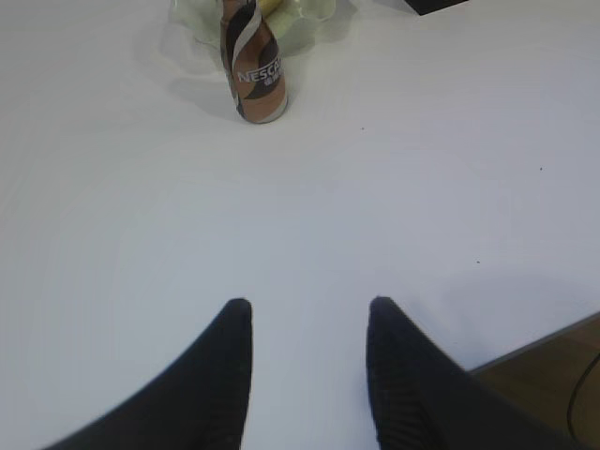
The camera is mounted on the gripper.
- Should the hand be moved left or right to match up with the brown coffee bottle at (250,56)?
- left
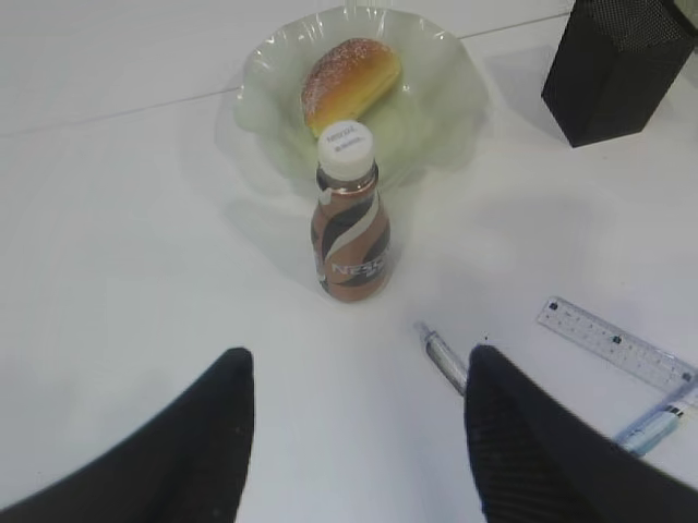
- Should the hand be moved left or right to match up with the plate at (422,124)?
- right
